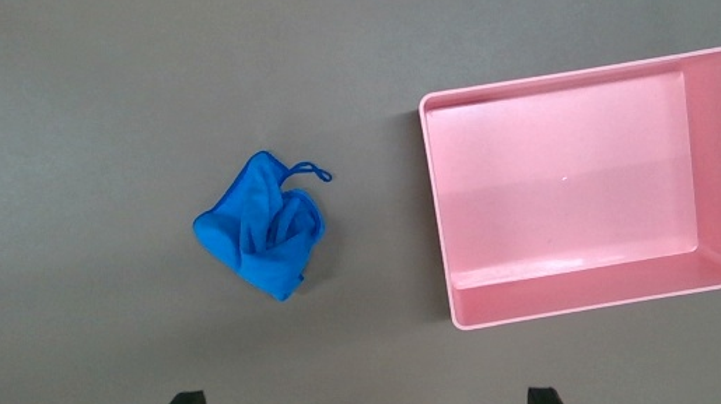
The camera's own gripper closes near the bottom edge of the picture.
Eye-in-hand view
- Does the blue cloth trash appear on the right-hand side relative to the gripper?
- No
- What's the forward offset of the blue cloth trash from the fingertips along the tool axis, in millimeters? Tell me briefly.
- 424 millimeters.
